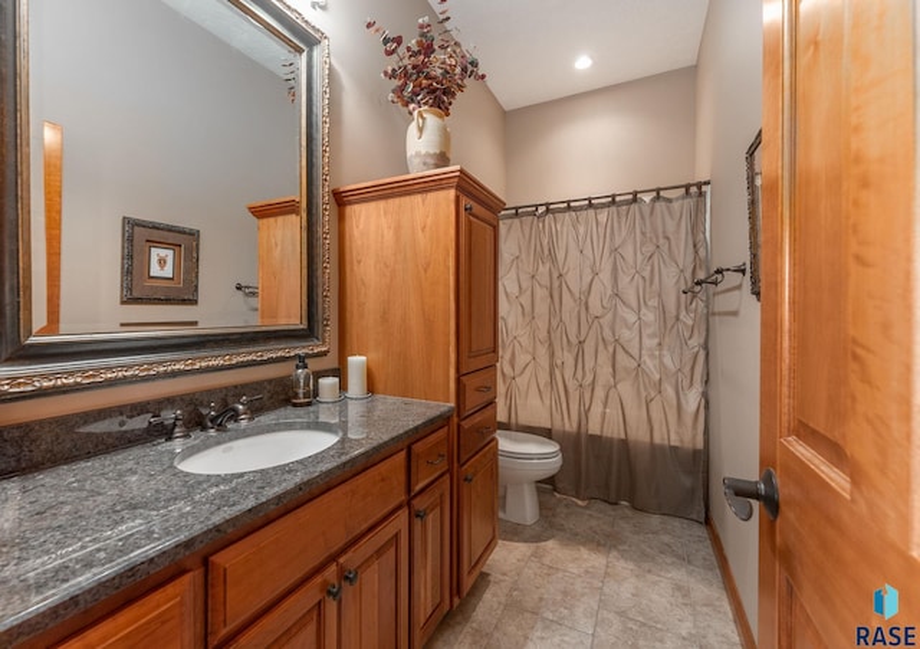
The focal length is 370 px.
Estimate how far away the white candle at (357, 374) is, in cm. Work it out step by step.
Opposite edges: (357, 354), (357, 398)
Real size ≈ 17.4 cm
Apparent size = 398 − 354 = 44 px
Distance = focal length × real size ÷ apparent size = 370 × 17.4 ÷ 44 = 146.3 cm
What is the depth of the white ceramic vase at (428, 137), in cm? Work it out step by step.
Opposite edges: (428, 108), (428, 170)
Real size ≈ 26.7 cm
Apparent size = 170 − 108 = 62 px
Distance = focal length × real size ÷ apparent size = 370 × 26.7 ÷ 62 = 159.3 cm
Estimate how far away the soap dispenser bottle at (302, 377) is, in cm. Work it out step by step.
Opposite edges: (304, 354), (301, 406)
Real size ≈ 18.9 cm
Apparent size = √((304 − 301)² + (406 − 354)²) = 52 px
Distance = focal length × real size ÷ apparent size = 370 × 18.9 ÷ 52 = 134.5 cm
